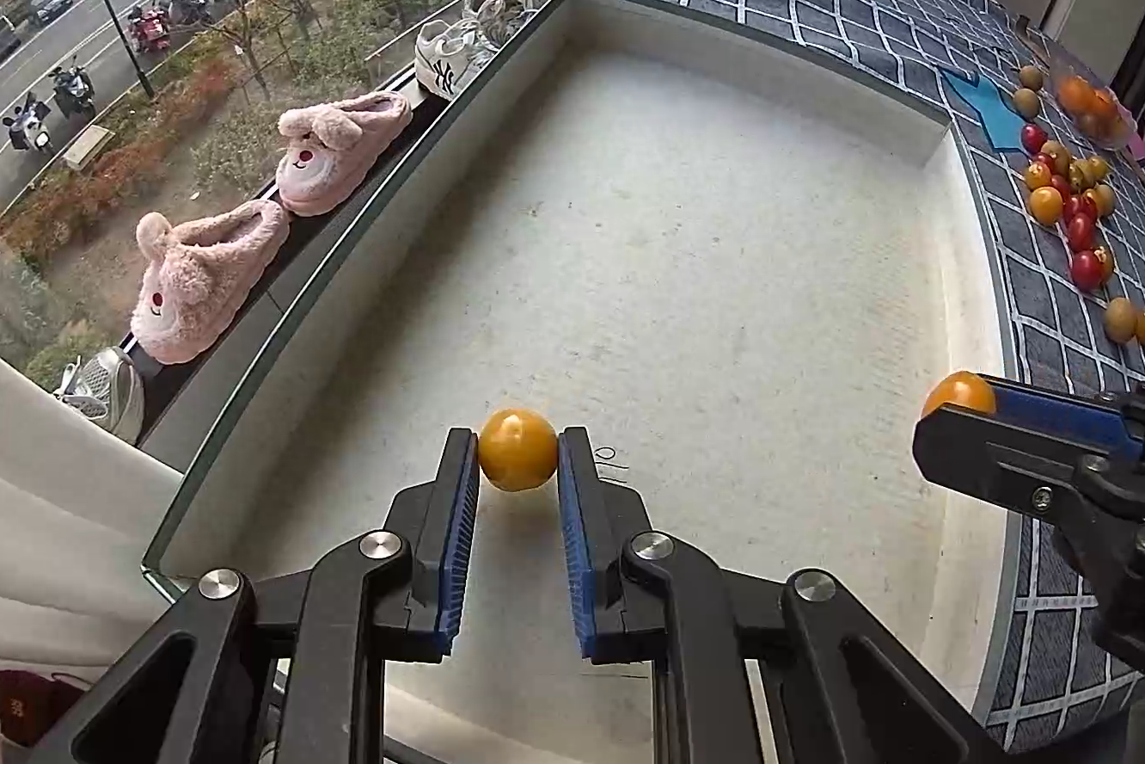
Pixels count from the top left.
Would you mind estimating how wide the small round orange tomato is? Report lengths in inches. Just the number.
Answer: 0.7
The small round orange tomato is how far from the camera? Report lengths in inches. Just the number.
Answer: 4.5
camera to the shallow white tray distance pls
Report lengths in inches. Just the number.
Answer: 6.9
